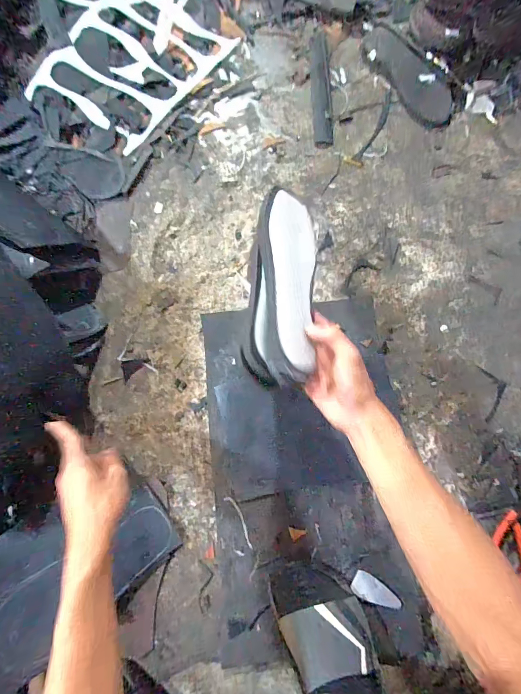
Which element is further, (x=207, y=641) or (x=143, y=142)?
(x=143, y=142)

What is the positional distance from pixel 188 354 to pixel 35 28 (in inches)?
27.06

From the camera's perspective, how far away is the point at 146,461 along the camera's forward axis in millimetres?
546

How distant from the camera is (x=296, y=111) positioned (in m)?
0.668

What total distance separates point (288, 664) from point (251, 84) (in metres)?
0.974

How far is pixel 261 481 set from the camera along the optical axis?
529 mm

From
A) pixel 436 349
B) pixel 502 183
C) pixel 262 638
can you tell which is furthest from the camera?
pixel 502 183

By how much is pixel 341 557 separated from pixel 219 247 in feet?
1.771

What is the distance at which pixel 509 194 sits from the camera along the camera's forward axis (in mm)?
630

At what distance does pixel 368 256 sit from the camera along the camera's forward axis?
61.2 centimetres

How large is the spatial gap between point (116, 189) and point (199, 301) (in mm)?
262

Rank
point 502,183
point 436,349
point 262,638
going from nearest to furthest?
1. point 262,638
2. point 436,349
3. point 502,183

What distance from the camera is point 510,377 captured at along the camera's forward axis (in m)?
0.551

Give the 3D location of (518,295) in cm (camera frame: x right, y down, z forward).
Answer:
(44.5, -8.8, 59.4)

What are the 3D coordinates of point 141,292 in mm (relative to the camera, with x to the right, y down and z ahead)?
(-206, -94, 598)

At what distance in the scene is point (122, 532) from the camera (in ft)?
1.649

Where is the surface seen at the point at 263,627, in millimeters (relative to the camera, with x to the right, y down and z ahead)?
(4, 391, 481)

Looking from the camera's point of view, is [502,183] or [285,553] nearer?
[285,553]

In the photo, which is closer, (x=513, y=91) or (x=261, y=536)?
(x=261, y=536)

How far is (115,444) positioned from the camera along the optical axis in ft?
1.812

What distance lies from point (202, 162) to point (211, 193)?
66 mm

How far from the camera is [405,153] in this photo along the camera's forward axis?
0.651m

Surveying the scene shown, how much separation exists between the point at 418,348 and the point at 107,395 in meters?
0.523
